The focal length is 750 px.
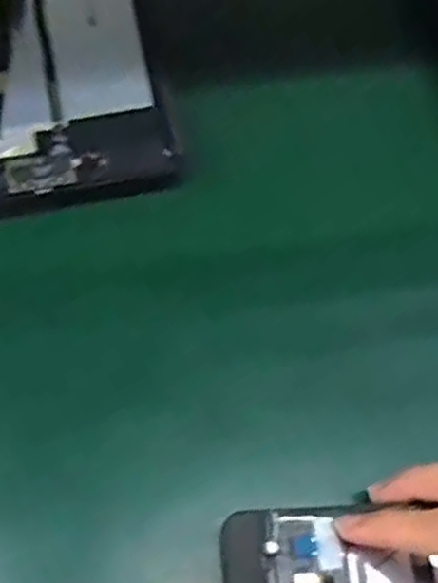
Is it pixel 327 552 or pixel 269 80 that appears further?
pixel 269 80

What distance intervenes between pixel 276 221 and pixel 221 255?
0.045 metres

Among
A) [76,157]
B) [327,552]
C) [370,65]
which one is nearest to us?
[327,552]

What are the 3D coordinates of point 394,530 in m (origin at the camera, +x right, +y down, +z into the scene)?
(0.073, 0.099, 0.305)

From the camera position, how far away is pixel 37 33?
484 millimetres

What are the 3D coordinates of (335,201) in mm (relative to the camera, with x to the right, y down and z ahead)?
(78, -59, 509)

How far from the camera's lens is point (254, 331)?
53.6 cm

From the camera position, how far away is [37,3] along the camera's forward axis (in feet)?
1.626

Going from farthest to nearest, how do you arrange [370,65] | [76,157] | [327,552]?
[370,65] → [76,157] → [327,552]

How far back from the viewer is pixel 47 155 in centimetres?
43.9

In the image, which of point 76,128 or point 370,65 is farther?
point 370,65

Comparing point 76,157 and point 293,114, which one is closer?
point 76,157

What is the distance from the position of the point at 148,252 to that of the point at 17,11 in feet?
0.564

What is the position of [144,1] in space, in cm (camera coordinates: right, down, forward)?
(-5.0, -19.6, 53.5)

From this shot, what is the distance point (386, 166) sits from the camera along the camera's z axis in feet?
1.616

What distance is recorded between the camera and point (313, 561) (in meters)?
0.318

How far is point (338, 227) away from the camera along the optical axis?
1.680ft

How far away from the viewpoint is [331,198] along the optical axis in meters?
0.512

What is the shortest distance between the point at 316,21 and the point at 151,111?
0.464ft

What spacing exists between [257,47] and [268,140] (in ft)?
0.202

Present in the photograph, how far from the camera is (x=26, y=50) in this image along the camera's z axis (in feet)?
1.566

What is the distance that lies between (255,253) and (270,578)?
267 millimetres

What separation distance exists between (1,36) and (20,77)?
3.5 centimetres
